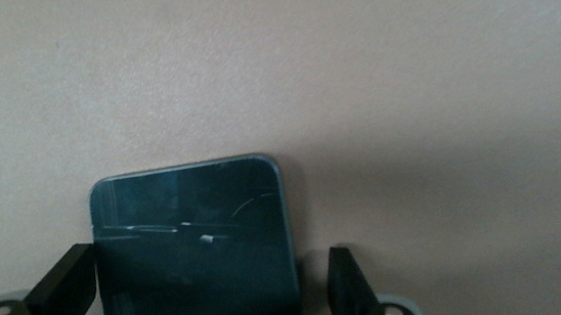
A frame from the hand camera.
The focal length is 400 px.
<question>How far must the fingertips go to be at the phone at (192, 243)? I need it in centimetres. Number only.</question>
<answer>2.7</answer>
